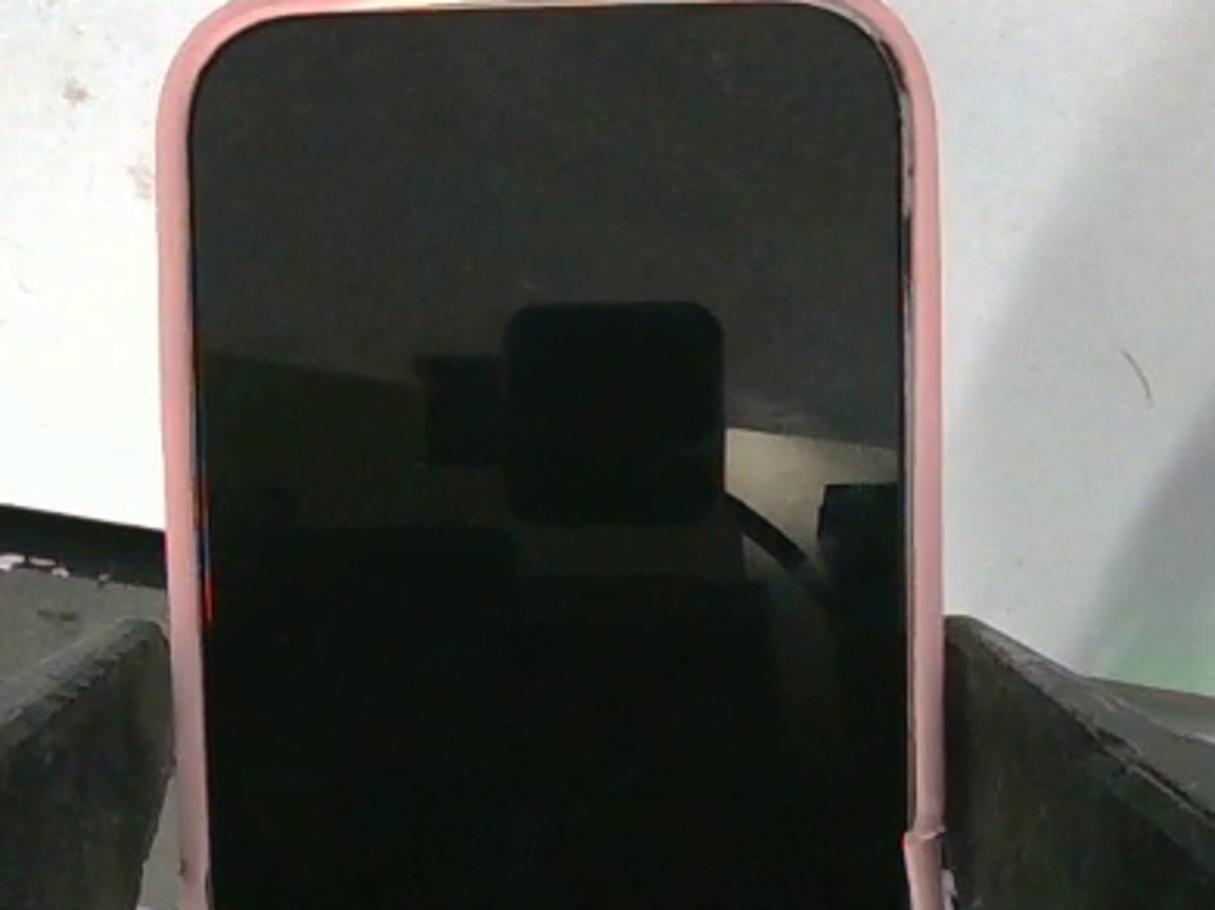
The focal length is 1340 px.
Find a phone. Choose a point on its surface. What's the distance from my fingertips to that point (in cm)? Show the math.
Where the fingertips would meet: pixel (539, 644), depth ≈ 14.9 cm
Phone: pixel (548, 194), depth ≈ 12.8 cm
Ahead = object depth − fingertip depth = 12.8 − 14.9 = -2.1 cm
Right of the fingertips ≈ 0.1 cm
Down from the fingertips ≈ -4.5 cm
Total distance = √(ahead² + right² + down²) = √((-2.1)² + 0.1² + (-4.5)²) = 5.0 cm
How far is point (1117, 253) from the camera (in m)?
0.235
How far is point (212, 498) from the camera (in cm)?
13.1
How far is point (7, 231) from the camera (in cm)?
23.4
